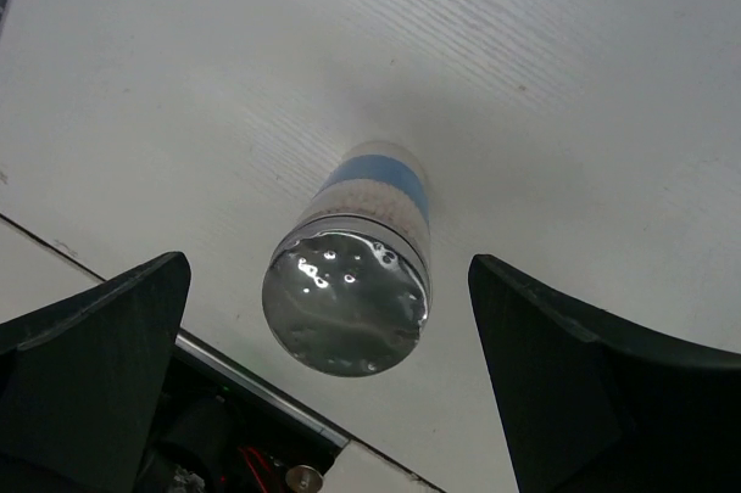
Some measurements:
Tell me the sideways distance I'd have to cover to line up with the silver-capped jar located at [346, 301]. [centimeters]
Roughly 0.6cm right.
